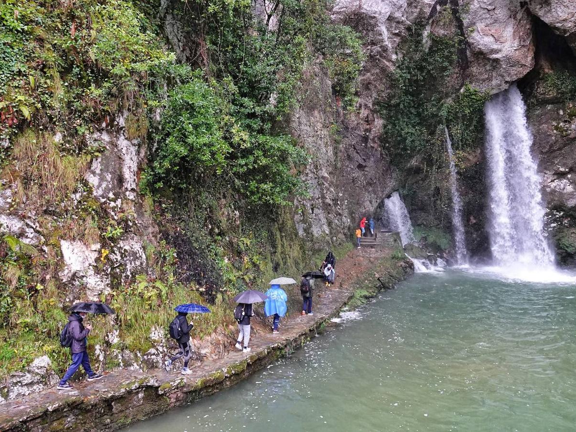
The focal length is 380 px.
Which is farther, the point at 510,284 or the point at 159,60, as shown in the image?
the point at 510,284

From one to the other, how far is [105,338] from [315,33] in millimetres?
15976

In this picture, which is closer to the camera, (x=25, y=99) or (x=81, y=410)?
(x=81, y=410)

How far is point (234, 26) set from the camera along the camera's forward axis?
12.6 metres

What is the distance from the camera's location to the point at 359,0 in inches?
871

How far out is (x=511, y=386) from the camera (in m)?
7.67

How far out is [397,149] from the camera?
2499 centimetres

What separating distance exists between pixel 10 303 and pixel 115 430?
2.88 m

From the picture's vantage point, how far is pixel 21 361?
21.4 ft

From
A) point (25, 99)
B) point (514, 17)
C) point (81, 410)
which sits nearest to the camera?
point (81, 410)

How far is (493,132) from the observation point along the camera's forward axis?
24.0m

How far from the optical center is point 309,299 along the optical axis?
1229 centimetres

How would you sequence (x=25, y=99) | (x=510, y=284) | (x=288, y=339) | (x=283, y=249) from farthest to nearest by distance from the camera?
1. (x=510, y=284)
2. (x=283, y=249)
3. (x=288, y=339)
4. (x=25, y=99)

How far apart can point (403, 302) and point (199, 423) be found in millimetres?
10427

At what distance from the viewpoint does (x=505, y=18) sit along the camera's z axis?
69.6 ft

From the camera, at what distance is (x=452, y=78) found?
23.3 meters

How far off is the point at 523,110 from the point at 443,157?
5.31 m

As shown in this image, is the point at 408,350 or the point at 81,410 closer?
the point at 81,410

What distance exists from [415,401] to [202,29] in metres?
11.7

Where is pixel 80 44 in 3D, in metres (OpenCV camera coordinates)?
(-4.61, -3.81, 8.65)

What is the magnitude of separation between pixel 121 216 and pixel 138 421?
4213 mm

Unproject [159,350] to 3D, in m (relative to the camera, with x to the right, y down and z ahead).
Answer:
(-2.61, 2.74, 7.87)

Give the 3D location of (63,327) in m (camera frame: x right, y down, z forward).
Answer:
(-4.11, 2.04, 7.14)
